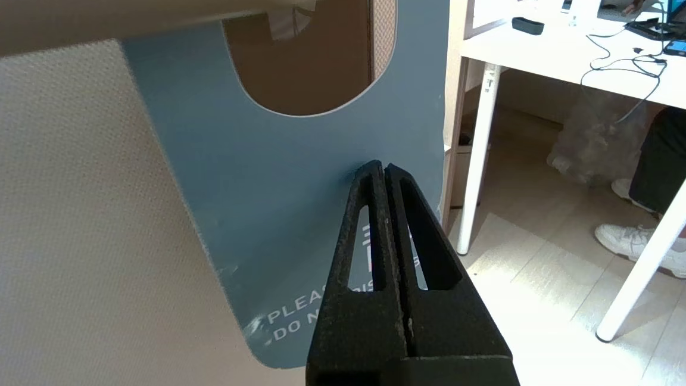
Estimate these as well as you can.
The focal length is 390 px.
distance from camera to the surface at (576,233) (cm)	139.3
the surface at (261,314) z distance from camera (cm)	13.9
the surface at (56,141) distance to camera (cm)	12.4
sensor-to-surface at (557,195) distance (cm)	155.8
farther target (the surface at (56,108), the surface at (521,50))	surface at (521,50)
